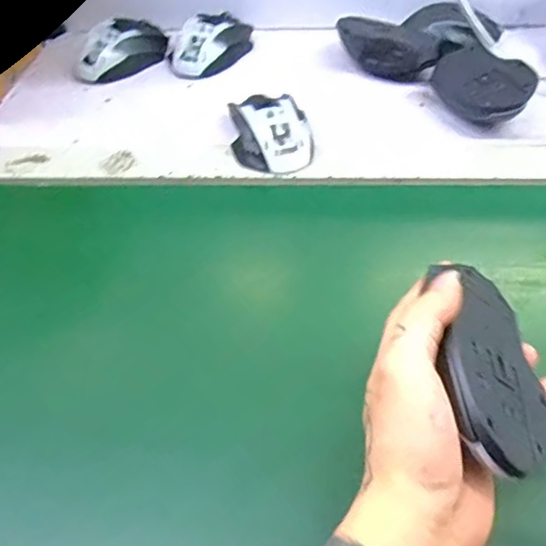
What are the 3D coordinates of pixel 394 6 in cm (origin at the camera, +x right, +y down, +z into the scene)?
(14.6, -32.0, 69.1)

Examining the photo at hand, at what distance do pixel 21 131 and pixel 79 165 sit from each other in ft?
0.300

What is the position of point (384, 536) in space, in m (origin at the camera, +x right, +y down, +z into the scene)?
(0.046, 0.108, 0.236)

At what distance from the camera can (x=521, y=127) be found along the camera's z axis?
22.07 inches

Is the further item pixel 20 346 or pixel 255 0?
pixel 255 0

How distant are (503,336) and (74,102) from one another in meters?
0.508

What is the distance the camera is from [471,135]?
0.552m

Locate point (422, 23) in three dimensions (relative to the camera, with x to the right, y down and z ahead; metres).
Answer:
(0.168, -0.279, 0.645)

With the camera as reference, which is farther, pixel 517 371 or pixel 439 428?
pixel 517 371

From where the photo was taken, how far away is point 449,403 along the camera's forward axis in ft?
0.839

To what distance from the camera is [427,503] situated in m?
0.241

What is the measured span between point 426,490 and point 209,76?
525 mm

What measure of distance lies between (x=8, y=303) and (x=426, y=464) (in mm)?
392

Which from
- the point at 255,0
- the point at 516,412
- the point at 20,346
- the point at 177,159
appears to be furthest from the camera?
the point at 255,0

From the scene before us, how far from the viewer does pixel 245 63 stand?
2.155ft

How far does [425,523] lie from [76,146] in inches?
18.72

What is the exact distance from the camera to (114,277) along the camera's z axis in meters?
0.554

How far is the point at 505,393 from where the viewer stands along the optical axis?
27.6 cm

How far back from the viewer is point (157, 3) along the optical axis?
709mm

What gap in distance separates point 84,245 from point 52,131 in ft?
0.434

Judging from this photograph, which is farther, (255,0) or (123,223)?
(255,0)

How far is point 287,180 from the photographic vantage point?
51.7 centimetres

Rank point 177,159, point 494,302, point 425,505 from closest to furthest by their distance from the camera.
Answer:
point 425,505
point 494,302
point 177,159
